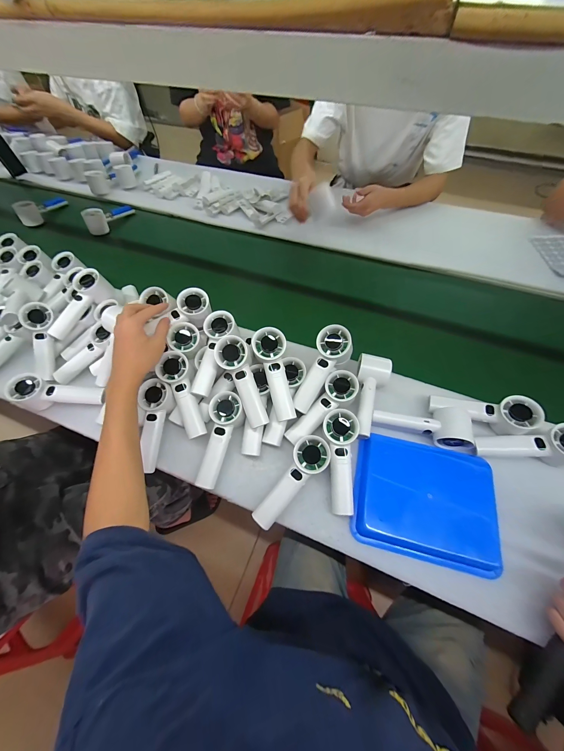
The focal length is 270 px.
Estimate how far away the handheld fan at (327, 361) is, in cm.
49.3
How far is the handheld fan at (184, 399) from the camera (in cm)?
49.4
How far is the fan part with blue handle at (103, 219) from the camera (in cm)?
84.8
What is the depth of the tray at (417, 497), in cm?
43.1
